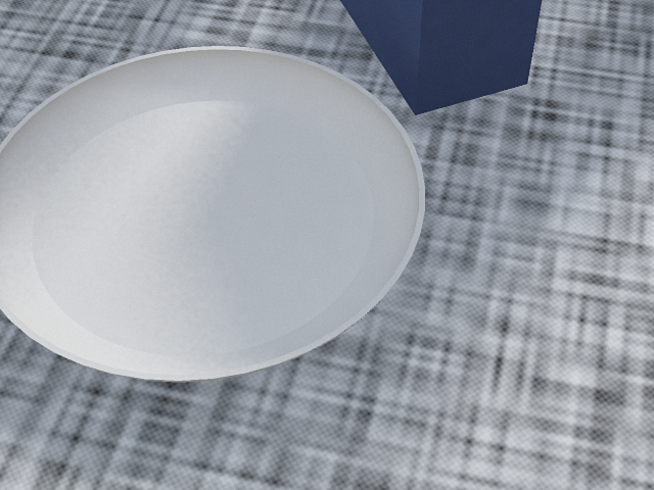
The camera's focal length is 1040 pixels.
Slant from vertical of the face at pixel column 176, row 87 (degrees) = 58
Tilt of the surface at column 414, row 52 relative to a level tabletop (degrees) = 90
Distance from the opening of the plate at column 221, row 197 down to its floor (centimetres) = 1.1
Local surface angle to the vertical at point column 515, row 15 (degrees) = 0
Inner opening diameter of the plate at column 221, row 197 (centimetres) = 13.3
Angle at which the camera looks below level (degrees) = 50
